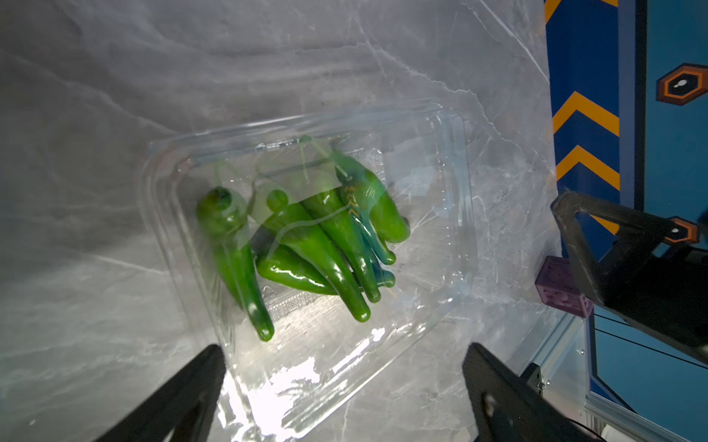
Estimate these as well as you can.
Q1. Moving the center of a region of interest from the pepper @ <227, 206> over to the small purple cube @ <559, 292>, is the horizontal move to the right or left?
A1. right

Q2. If someone wrongly assumed the small purple cube @ <559, 292> and the pepper @ <227, 206> were equally far from the camera, would they overestimate or underestimate how big the pepper @ <227, 206> is compared with the small purple cube @ <559, 292>?
A2. overestimate

Q3. Should the photographer's focus distance for the pepper @ <227, 206> be set nearer or farther compared with that for the small purple cube @ <559, 292>?
A3. nearer

Q4. To line the small purple cube @ <559, 292> up horizontally with the pepper @ <227, 206> in the image, which way should it slide, right or left?
A4. left

